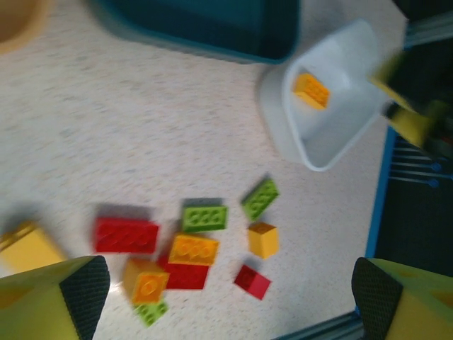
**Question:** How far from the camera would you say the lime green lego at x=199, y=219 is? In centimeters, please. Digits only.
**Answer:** 34.0

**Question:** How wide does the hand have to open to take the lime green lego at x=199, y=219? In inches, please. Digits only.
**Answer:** 1.2

